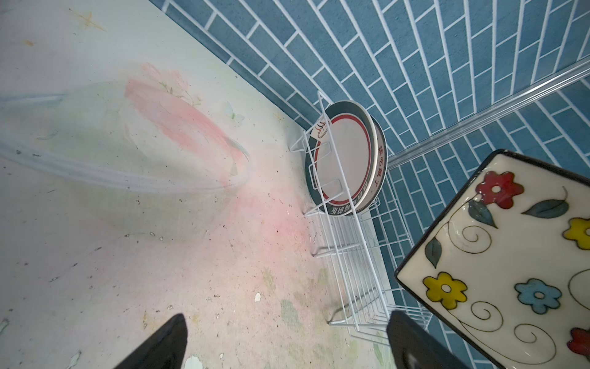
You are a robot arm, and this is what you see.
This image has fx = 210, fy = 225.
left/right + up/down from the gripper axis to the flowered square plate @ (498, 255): Right by 277 mm, then down by 98 mm
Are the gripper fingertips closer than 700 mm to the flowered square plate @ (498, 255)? Yes
